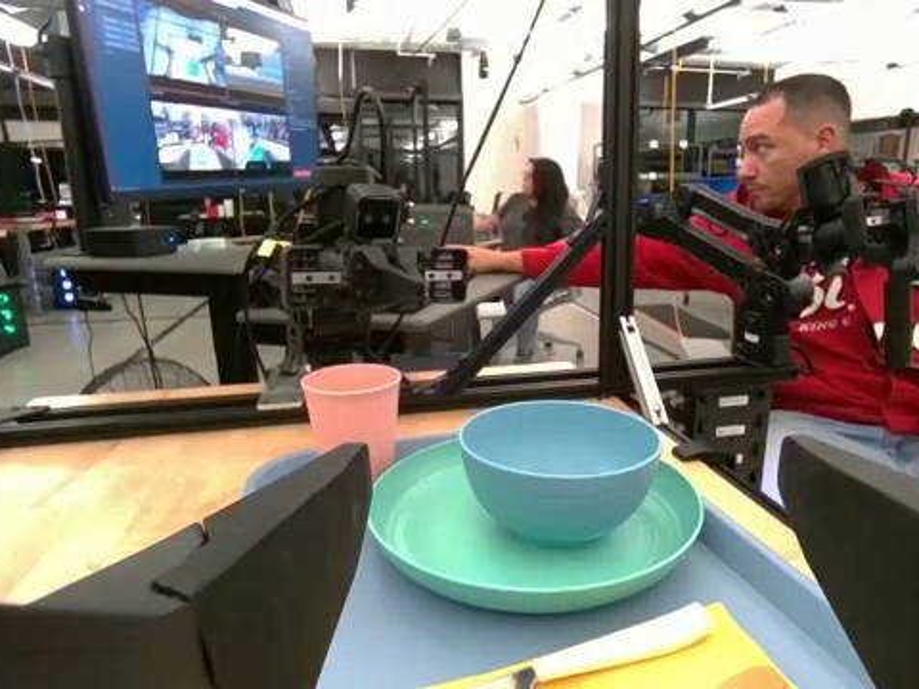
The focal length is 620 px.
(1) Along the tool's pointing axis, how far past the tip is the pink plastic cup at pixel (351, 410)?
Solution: I'd say 35.7cm.
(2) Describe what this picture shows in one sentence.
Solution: A gripper's two dark jaws frame a tray of colorful dishes and a white-handled utensil on a wooden table, with robot arms, a monitor and two people in the workspace behind.
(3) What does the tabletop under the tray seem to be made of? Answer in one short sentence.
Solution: It seems to be made of light-colored wood.
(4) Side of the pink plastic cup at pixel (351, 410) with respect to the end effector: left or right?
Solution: My answer: left.
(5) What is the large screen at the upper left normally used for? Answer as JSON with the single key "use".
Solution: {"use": "displaying images and information from a computer"}
